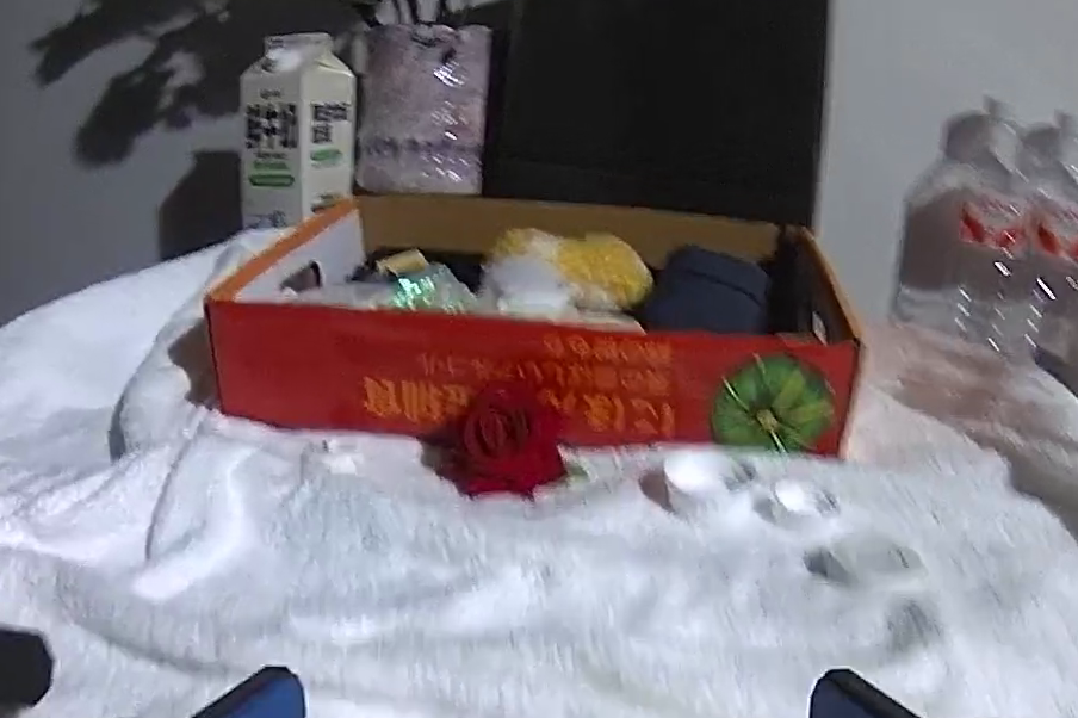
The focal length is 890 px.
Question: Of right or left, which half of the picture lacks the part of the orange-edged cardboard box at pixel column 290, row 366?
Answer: right

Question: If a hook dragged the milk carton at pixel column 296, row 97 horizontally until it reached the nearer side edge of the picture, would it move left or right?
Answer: left

